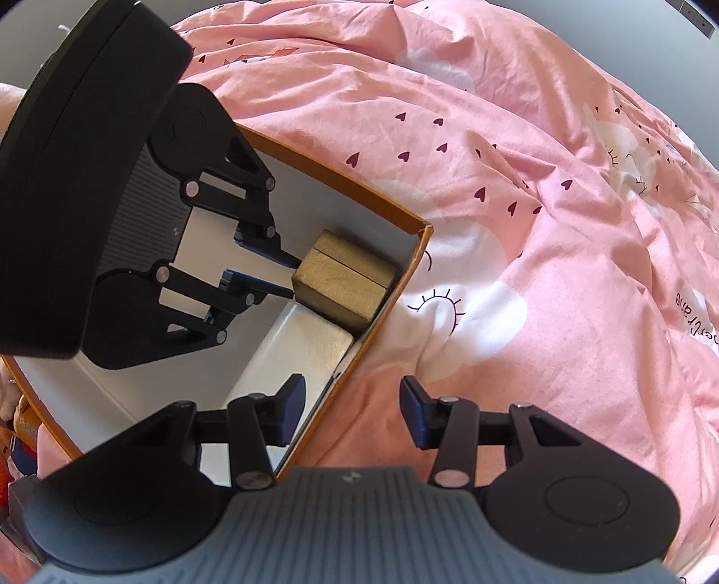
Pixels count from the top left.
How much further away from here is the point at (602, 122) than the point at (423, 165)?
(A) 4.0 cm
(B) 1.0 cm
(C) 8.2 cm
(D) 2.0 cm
(C) 8.2 cm
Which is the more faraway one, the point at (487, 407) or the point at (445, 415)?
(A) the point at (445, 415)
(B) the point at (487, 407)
(B) the point at (487, 407)
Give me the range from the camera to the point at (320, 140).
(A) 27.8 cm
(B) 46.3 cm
(A) 27.8 cm
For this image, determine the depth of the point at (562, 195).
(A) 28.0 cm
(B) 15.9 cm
(A) 28.0 cm
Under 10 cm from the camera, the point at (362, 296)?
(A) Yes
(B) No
(B) No
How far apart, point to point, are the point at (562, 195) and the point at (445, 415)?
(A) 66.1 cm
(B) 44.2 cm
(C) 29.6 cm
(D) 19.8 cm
(C) 29.6 cm
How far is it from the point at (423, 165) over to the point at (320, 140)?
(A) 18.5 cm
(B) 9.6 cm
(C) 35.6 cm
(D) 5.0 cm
(B) 9.6 cm
